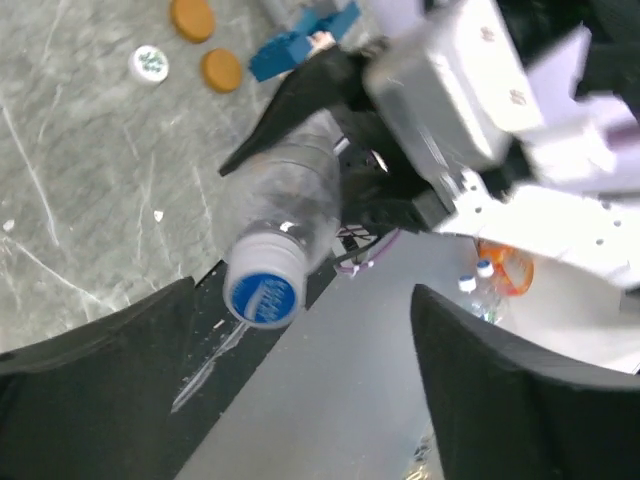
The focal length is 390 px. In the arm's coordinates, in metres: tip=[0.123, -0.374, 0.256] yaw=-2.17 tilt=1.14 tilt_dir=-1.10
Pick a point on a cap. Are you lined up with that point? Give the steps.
Cap: pixel (265, 280)
Where the gripper would land if lowered vertically: (101, 270)
Error right in the image ~ -0.017 m (measured in the arm's xy plane; from this camera angle, the point appears right of the landing spot)
Error up in the image ~ 0.003 m
Image right, in the arm's axes = (cos(yaw), sin(yaw)) = (cos(-2.17), sin(-2.17)) = (-0.564, -0.826)
Image up, in the arm's axes = (-sin(yaw), cos(yaw)) = (0.826, -0.564)
Move = error right * image right + error up * image up = -0.017 * (-0.564, -0.826) + 0.003 * (0.826, -0.564) = (0.012, 0.012) m
Goal = tip + move = (0.123, -0.374) + (0.012, 0.012) = (0.135, -0.362) m
Distance to move = sqrt(0.012**2 + 0.012**2) = 0.017 m
Lined up (within 0.02 m)? 0.017 < 0.02, so yes
